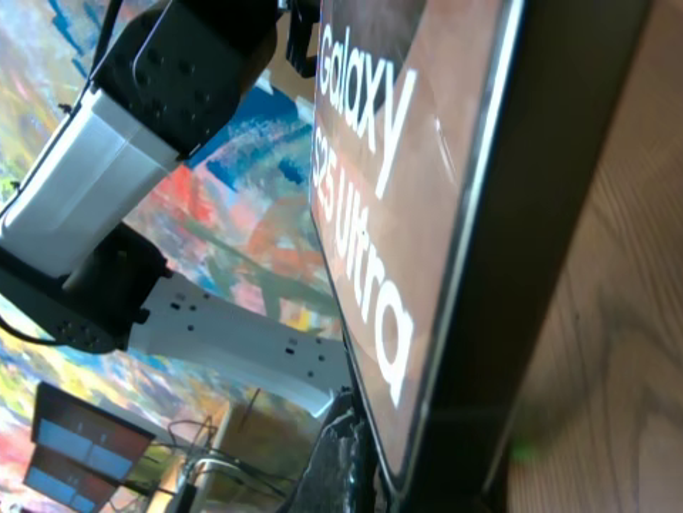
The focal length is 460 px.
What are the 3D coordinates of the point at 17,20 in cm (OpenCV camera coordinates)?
(-59.8, -43.6, 87.1)

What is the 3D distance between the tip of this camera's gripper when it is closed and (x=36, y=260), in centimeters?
31.8

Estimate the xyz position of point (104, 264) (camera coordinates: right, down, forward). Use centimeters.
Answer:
(-18.4, 0.6, 36.7)

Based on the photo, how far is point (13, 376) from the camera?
1.684 metres

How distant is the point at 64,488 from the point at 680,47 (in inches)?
89.69

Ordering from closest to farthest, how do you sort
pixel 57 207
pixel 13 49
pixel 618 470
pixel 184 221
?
pixel 57 207, pixel 618 470, pixel 13 49, pixel 184 221

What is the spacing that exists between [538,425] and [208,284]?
3.352ft

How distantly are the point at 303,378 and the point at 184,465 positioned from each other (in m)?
1.411

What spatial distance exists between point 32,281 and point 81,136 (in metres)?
0.140

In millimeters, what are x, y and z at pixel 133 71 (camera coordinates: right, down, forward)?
(-92, -82, 207)

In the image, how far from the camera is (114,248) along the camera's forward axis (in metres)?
0.375

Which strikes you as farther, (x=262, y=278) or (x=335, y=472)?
(x=262, y=278)

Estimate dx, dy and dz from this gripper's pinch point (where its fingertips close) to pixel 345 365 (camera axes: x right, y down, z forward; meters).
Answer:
(0.000, 0.069, 0.345)

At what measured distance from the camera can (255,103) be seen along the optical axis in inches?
35.64

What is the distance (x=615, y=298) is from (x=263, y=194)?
2.556 feet

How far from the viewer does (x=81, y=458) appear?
1617 mm

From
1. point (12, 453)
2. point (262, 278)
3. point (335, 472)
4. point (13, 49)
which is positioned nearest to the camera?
point (335, 472)

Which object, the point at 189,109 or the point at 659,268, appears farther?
the point at 659,268

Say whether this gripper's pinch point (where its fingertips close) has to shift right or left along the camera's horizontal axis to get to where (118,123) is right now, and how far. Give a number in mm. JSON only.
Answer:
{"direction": "left", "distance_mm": 117}

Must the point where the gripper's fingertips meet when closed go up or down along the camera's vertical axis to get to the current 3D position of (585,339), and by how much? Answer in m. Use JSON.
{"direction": "down", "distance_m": 0.045}

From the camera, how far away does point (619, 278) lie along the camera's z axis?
42.9 centimetres

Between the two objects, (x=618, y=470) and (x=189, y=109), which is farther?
(x=618, y=470)

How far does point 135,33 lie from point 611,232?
462 millimetres

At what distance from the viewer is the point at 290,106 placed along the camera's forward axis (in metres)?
0.896

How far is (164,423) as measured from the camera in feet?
5.668

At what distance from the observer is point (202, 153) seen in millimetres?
994

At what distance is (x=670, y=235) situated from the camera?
1.317 feet
